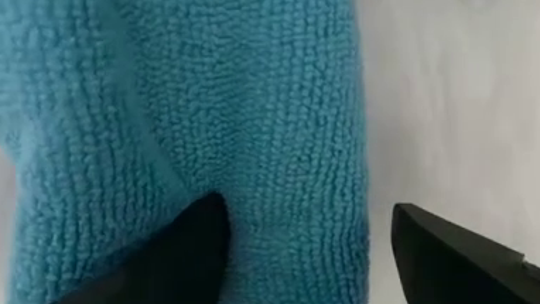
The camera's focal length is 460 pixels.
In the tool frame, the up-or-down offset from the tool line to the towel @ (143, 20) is 4.8 centimeters up.
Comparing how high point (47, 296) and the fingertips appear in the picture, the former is lower.
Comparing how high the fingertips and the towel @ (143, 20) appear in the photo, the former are lower.
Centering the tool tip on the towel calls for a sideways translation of 3.8 centimeters to the left.
